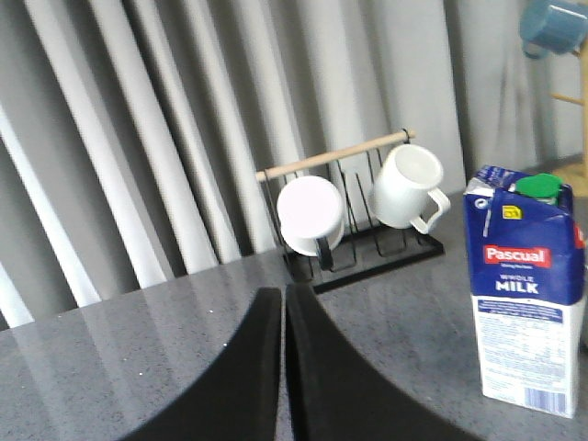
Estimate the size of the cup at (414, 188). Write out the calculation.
Physical span ≈ 12.2 cm
Edges: (395, 227), (432, 153)
Span in pixels = √((432 − 395)² + (227 − 153)²) = 83 px
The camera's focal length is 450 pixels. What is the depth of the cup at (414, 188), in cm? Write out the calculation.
Distance = focal length × physical span ÷ span in pixels = 450 × 12.2 ÷ 83 = 66.1 cm
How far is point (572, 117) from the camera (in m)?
0.890
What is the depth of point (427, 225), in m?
0.651
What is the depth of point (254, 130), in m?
0.780
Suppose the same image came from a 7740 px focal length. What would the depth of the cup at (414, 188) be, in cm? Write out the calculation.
Distance = focal length × physical span ÷ span in pixels = 7740 × 12.2 ÷ 83 = 1137.7 cm
